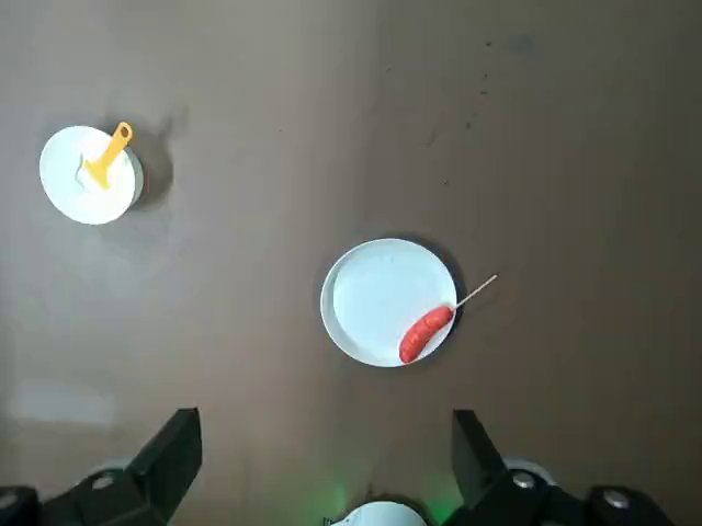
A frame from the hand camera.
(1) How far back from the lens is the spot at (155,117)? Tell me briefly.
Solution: The spot at (155,117) sits 54.2 cm from the camera.
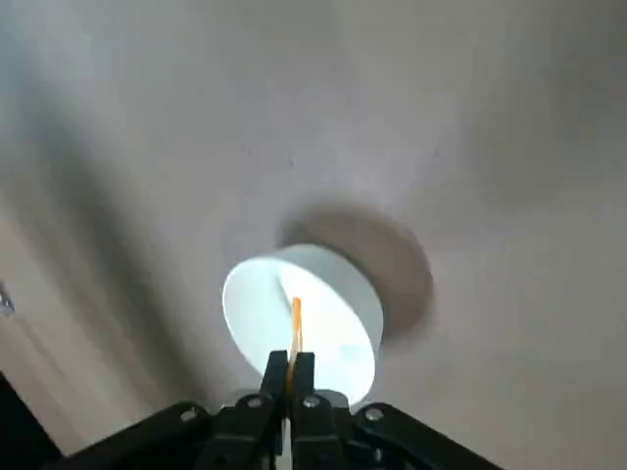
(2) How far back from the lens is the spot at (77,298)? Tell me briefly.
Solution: The spot at (77,298) sits 54.4 cm from the camera.
